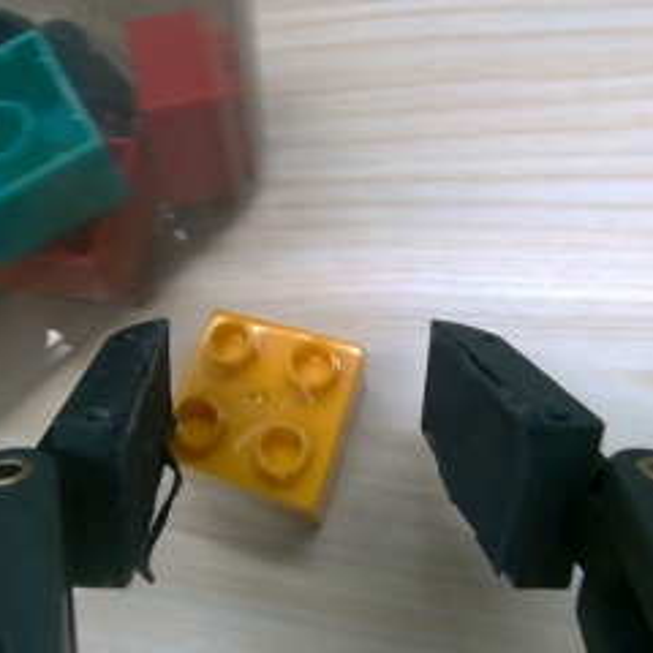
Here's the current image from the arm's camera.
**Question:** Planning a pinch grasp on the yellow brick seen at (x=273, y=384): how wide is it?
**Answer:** ~2.9 cm

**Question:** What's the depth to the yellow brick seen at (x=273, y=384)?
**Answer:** ~9.7 cm

